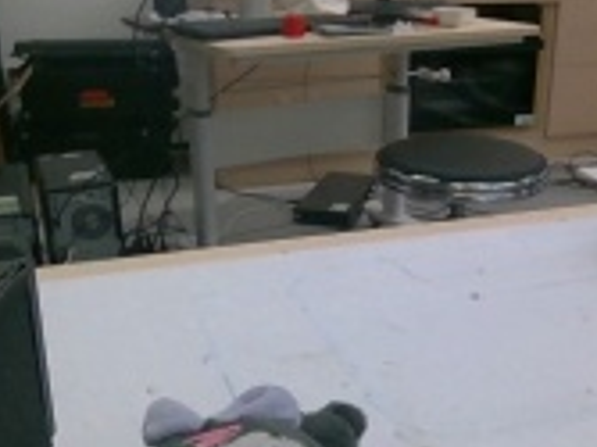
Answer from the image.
pixel x=387, y=37 camera range: 1.59 m
pixel x=37, y=137 z distance from camera: 2.78 m
camera range to pixel x=319, y=173: 2.81 m
pixel x=94, y=269 observed depth: 0.46 m
pixel x=427, y=94 ↔ pixel x=37, y=137 distance: 1.40 m
